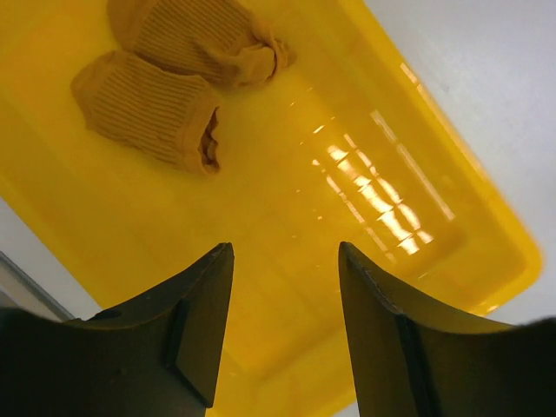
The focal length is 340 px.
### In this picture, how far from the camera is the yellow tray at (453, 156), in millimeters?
203 mm

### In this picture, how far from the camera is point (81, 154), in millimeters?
278 mm

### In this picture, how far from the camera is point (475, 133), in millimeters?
257 mm

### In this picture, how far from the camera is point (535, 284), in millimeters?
274 mm

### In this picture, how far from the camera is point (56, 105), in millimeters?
273 mm

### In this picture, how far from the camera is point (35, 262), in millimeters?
300 mm

